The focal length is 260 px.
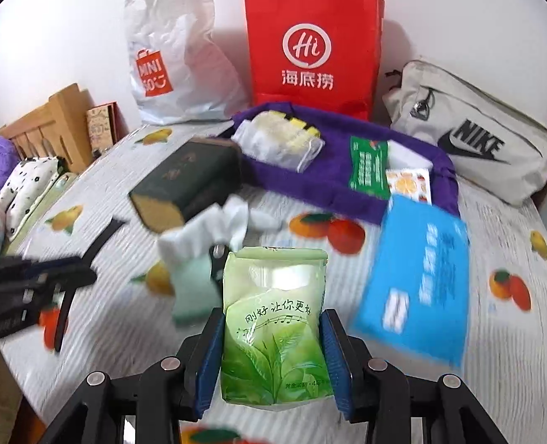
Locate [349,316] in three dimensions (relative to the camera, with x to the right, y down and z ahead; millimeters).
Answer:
(66, 81, 204)

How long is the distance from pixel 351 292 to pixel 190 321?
14.7cm

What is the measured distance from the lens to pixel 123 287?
0.23m

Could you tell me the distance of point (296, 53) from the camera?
379mm

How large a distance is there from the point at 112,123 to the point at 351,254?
2.873ft

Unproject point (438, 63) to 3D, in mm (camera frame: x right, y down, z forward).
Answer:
(280, -284, 313)

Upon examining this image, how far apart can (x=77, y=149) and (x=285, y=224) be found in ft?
3.04

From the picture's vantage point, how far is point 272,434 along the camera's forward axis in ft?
0.45

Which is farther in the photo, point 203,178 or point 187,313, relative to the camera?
point 203,178

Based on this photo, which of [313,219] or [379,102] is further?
[379,102]

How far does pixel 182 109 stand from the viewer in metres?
0.45

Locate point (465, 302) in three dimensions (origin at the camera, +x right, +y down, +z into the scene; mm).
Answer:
(144, 56, 145)

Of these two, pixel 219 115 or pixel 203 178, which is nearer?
pixel 203 178

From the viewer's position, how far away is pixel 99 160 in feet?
1.42

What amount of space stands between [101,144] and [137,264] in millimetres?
778

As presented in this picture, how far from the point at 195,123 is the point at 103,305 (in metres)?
0.40

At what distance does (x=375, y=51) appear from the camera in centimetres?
33.4

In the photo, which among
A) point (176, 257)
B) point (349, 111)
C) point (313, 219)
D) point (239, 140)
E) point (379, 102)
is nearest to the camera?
point (176, 257)

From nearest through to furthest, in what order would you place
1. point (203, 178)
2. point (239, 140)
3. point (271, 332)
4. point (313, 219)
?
point (271, 332)
point (203, 178)
point (313, 219)
point (239, 140)

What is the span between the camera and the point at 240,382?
9.0 centimetres

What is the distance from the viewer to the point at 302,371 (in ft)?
0.31

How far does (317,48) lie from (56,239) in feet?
1.67

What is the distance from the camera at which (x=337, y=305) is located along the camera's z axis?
21.2 centimetres
